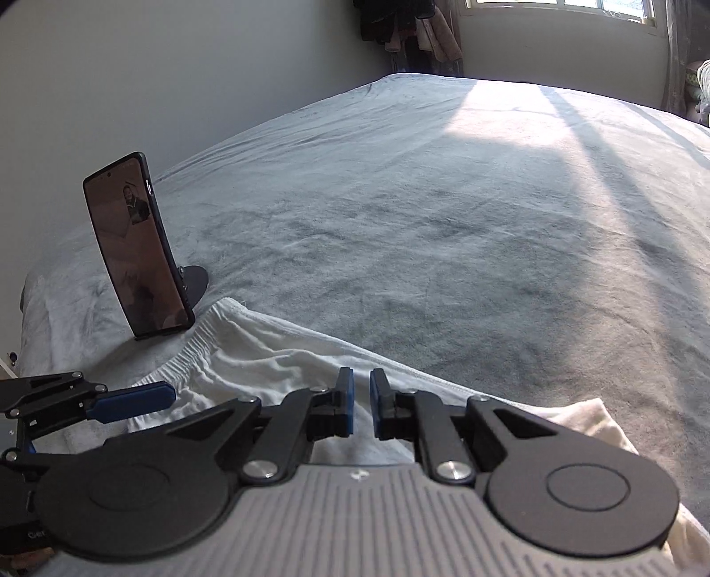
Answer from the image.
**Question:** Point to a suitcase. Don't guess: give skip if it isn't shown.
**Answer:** skip

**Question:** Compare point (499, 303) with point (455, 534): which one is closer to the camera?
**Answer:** point (455, 534)

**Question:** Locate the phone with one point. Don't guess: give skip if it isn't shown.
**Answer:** (137, 248)

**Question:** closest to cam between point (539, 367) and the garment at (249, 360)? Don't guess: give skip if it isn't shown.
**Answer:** point (539, 367)

